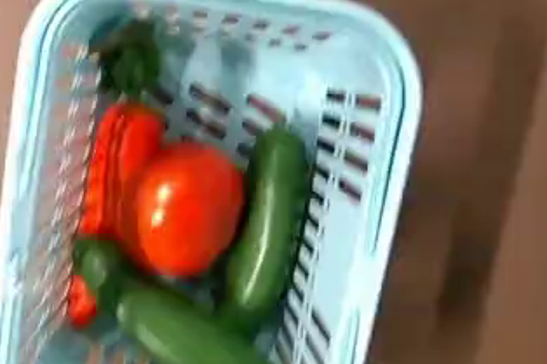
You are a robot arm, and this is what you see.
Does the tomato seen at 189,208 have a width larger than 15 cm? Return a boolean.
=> false
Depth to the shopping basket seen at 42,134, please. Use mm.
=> 345 mm
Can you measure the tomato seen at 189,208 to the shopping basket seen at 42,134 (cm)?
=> 11.5 cm
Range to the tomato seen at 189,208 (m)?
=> 0.423 m
